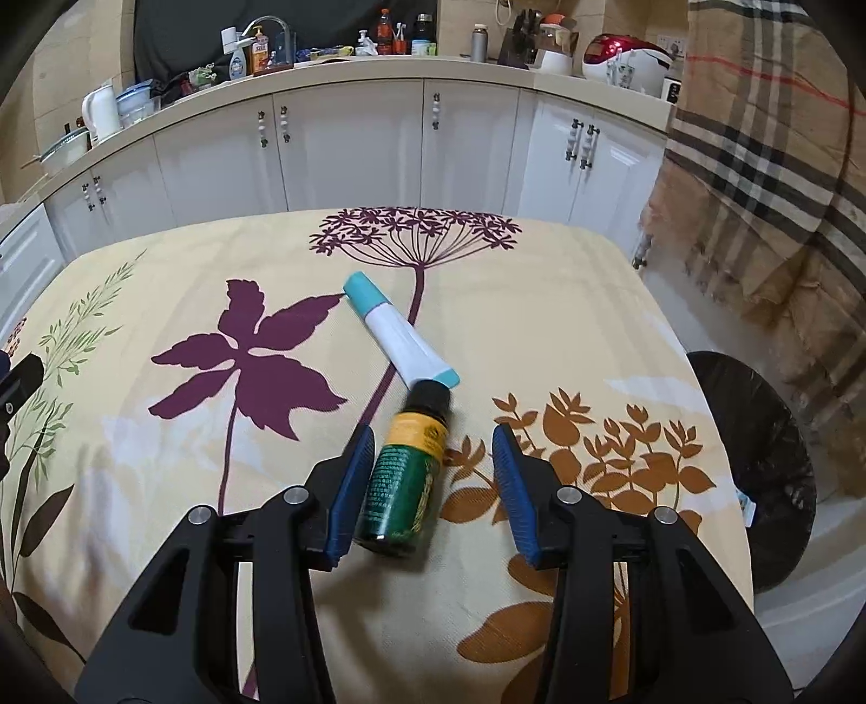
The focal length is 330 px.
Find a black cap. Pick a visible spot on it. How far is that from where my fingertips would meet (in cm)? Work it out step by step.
Where the fingertips would meet: at (437, 441), depth ≈ 12.9 cm
Black cap: at (428, 397), depth ≈ 13.1 cm
Ahead = object depth - fingertip depth = 13.1 - 12.9 = 0.2 cm
Right of the fingertips ≈ -0.4 cm
Down from the fingertips ≈ -1.8 cm
Straight-line distance = sqrt(ahead^2 + right^2 + down^2) = sqrt(0.2^2 + (-0.4)^2 + (-1.8)^2) = 1.9 cm
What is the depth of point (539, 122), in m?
0.804
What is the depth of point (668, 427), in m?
0.140
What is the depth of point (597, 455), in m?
0.131
